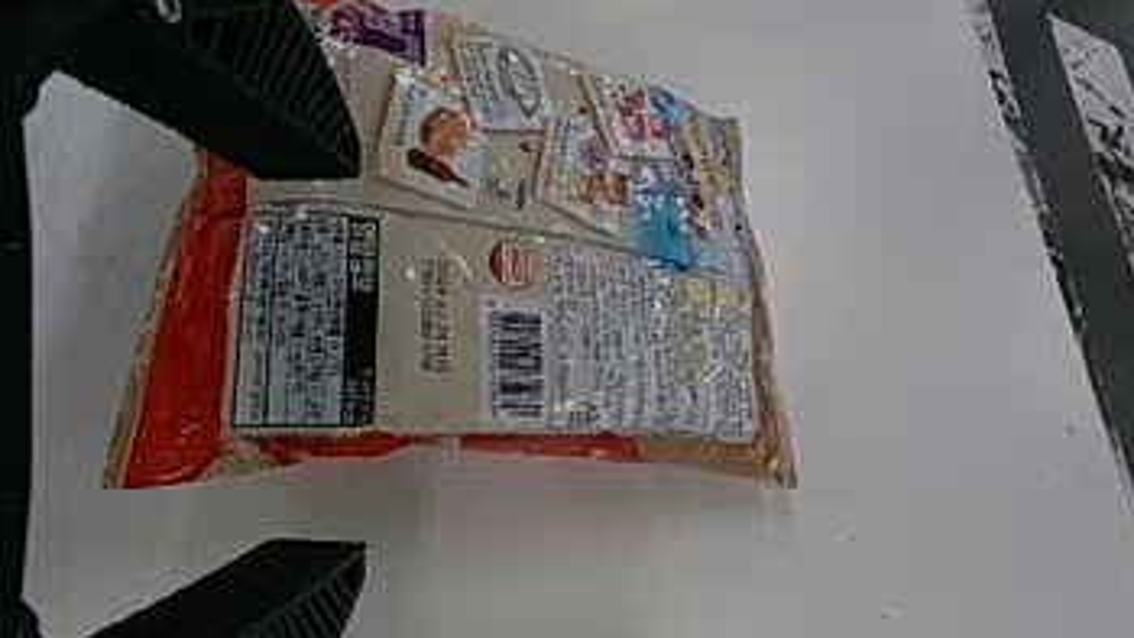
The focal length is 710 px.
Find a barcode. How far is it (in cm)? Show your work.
Location: (516, 351)
Edge pixels: (515, 312), (515, 419)
Apparent span = 419 - 312 = 107 px
Real span ≈ 3.2 cm
Depth = focal length × real span / apparent span = 710 × 3.2 / 107 = 21.2 cm
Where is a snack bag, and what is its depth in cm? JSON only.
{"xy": [490, 299], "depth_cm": 21.1}
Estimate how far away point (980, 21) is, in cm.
216.5
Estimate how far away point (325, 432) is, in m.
0.183
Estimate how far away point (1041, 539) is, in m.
0.357
